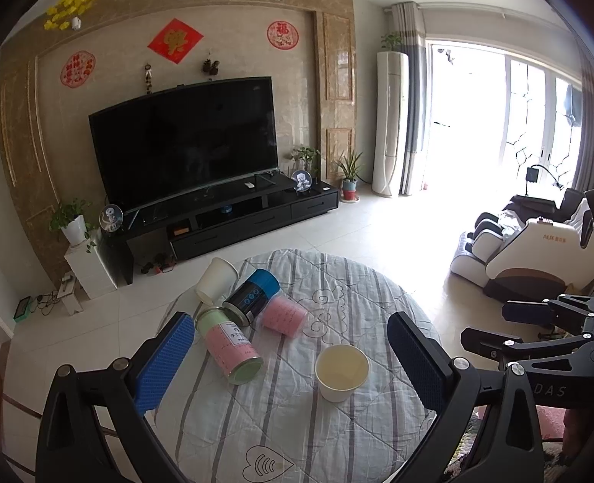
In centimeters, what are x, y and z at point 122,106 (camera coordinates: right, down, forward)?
(-117.5, -92.9, 107.6)

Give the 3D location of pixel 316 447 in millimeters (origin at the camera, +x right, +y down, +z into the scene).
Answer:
(32, 293, 240)

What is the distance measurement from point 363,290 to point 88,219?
196.9cm

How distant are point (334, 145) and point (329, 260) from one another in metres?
2.045

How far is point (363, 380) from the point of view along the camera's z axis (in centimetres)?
25.8

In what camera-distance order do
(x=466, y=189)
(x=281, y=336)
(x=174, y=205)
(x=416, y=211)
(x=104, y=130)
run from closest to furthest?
(x=281, y=336), (x=104, y=130), (x=174, y=205), (x=416, y=211), (x=466, y=189)

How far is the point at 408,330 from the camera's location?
0.091 metres

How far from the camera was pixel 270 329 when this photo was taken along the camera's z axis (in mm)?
428

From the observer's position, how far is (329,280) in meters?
0.534

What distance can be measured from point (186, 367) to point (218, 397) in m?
0.087

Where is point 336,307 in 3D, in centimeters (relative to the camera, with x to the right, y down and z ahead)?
(8.2, 13.5, 46.9)

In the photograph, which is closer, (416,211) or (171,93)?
(171,93)

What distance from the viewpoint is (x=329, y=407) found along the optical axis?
29.6 cm

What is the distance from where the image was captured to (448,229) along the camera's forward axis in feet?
6.749

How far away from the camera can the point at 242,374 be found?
0.319 meters

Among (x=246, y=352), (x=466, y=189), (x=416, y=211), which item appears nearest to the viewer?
(x=246, y=352)

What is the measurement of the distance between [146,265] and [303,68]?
2.267m

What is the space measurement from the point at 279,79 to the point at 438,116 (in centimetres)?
228.2

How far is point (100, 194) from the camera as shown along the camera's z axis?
4.412ft

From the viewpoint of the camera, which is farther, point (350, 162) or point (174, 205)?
point (350, 162)

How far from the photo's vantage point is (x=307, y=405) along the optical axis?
300 millimetres

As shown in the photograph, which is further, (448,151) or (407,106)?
(448,151)

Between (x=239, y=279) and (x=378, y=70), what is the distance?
2.667 metres
